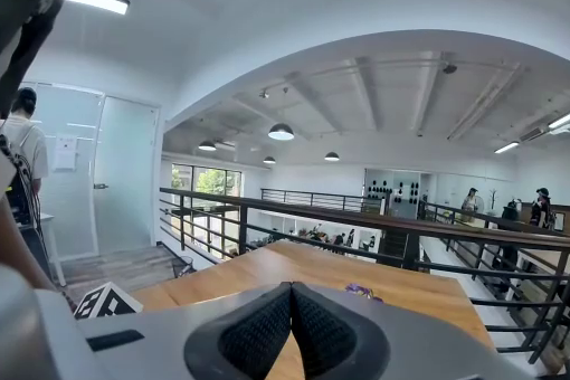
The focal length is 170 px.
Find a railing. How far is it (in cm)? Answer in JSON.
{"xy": [359, 203], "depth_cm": 578.7}
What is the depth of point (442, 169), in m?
4.203
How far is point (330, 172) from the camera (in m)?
6.048
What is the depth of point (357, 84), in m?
3.167
